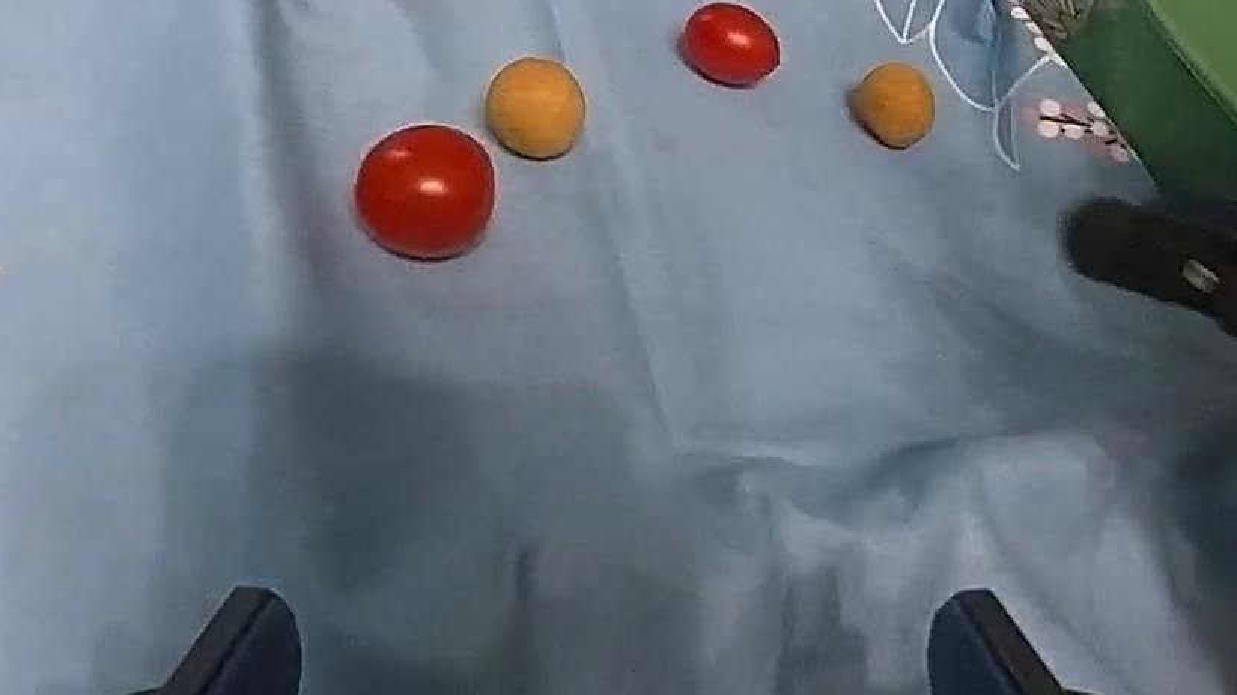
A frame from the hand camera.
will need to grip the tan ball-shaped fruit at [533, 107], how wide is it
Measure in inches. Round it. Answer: about 1in
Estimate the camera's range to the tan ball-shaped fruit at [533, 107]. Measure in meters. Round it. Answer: about 0.23m
